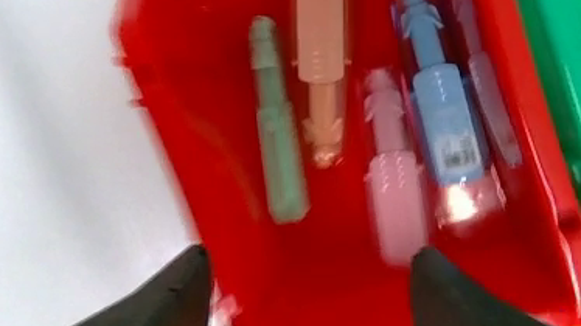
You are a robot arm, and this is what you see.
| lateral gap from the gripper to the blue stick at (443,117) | right by 5 cm |
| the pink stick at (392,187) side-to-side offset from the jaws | right by 3 cm |
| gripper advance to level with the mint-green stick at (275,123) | 10 cm |
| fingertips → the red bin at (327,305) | 11 cm |
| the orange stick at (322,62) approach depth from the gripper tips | 12 cm |
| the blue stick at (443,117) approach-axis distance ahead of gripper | 10 cm |
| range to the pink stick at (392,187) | 25 cm |
